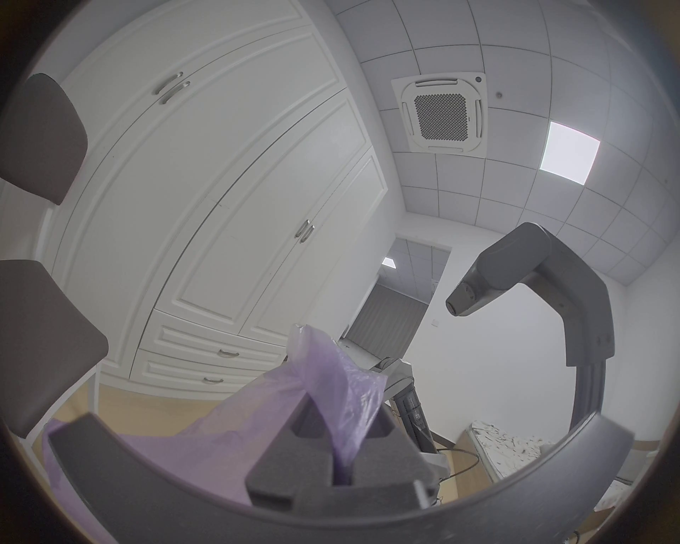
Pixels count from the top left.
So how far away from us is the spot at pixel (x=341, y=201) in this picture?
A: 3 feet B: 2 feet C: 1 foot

A

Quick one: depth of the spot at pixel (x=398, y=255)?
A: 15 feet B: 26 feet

A

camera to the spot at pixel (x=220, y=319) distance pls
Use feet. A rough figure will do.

2 feet

